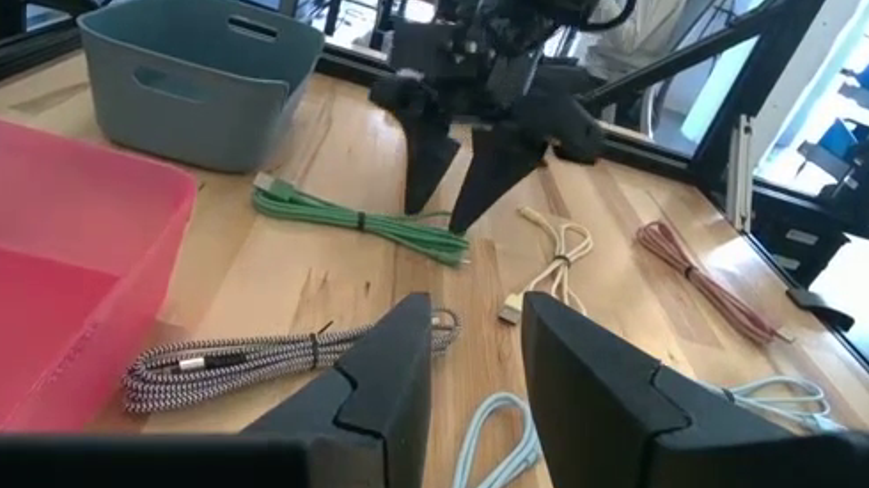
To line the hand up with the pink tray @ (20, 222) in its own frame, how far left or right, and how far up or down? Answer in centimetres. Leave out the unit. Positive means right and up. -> -20.5, -3.8
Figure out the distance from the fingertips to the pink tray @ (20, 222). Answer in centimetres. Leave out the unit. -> 26.2
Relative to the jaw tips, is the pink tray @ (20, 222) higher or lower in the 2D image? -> higher
